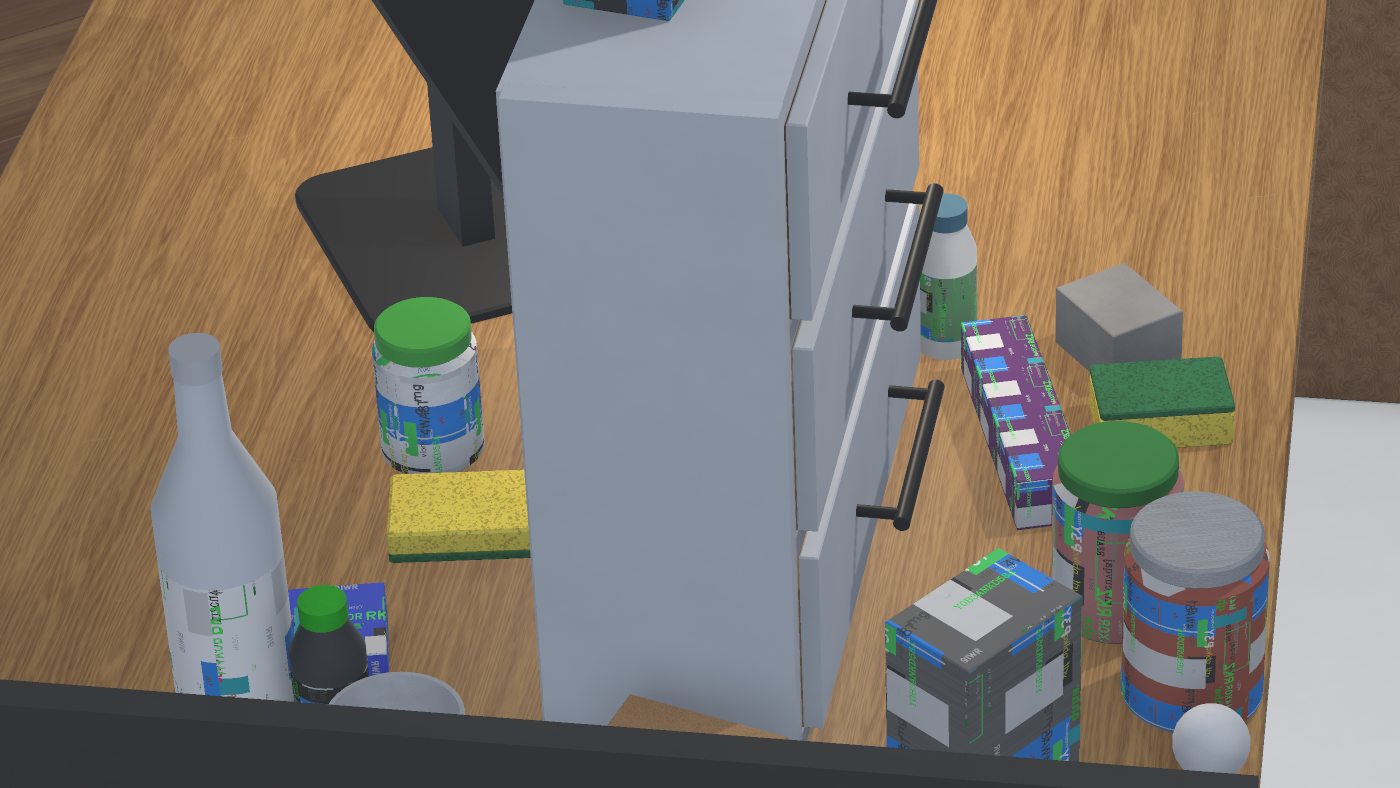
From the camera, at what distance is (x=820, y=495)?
2.63 meters

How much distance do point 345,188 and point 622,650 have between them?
0.68 meters

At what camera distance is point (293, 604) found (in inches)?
111.14

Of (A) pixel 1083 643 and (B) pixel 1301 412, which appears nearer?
(A) pixel 1083 643

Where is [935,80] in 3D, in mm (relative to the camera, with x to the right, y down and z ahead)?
(179, -238, 3362)

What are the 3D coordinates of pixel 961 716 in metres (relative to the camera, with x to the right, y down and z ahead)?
(0.153, 0.188, 2.580)

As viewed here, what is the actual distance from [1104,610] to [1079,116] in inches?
24.87

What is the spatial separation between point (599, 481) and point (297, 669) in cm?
23.1

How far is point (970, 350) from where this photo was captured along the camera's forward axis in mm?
3006

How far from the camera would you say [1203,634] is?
2.68 m

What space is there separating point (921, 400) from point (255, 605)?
0.57 metres

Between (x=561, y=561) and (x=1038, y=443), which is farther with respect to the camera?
(x=1038, y=443)

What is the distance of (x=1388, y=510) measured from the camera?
405.7 centimetres

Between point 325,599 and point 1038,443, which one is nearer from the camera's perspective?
point 325,599

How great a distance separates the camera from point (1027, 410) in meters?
2.95

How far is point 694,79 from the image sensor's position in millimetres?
2473

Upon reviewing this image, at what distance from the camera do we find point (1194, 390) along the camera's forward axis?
9.739ft
